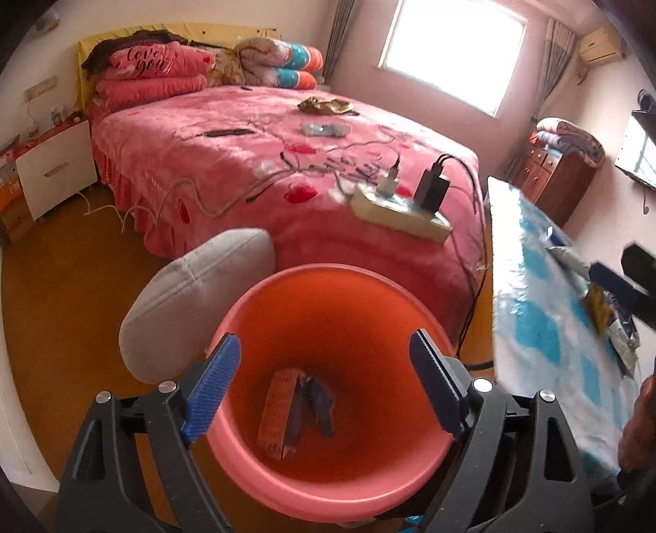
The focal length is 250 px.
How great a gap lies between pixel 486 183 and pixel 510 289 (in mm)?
2782

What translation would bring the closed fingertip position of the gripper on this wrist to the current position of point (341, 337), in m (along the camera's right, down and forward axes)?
(0.021, 0.050, 0.167)

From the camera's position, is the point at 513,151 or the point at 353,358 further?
the point at 513,151

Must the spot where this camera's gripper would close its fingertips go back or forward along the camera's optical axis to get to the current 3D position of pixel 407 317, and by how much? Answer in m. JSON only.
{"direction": "forward", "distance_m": 0.113}

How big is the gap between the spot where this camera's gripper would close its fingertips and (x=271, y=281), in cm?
9.6

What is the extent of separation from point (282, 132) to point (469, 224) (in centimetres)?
55.4

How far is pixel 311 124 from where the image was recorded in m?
0.762

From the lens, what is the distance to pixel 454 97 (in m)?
1.933

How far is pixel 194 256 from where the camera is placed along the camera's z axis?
0.825 feet

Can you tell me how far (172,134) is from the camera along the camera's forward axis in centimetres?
52.3

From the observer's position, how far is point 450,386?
7.1 centimetres

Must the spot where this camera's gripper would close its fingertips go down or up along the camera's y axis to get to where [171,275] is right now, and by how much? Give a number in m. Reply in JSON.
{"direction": "up", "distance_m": 0.027}

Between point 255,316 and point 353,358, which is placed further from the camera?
point 353,358

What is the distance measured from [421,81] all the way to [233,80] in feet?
6.446

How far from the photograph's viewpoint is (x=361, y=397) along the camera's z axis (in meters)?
0.302

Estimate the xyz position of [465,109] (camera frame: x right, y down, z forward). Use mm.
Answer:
(1489, -1669, 1948)

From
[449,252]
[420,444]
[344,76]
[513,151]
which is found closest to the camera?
[420,444]

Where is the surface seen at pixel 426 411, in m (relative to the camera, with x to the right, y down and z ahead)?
(0.101, 0.142, 0.206)

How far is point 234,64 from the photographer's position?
4.193 ft

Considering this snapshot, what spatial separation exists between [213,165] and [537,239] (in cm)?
58.7

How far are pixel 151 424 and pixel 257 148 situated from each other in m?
0.574

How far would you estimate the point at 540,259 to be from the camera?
0.722ft

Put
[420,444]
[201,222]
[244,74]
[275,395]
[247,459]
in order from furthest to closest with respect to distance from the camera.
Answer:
[244,74], [201,222], [275,395], [420,444], [247,459]

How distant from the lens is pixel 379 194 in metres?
0.371

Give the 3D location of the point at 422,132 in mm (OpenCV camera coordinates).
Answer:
(566, -783, 1223)

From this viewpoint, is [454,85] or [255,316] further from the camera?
[454,85]

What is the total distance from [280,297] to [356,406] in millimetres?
191
